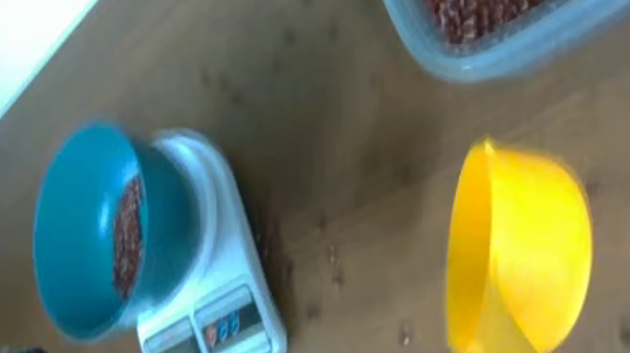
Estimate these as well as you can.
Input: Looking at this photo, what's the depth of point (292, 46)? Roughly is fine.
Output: approx. 44 cm
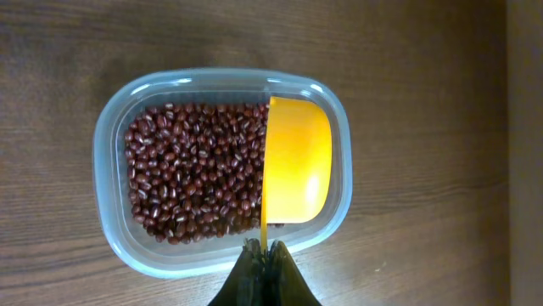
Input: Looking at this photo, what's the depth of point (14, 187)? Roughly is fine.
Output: approx. 18 cm
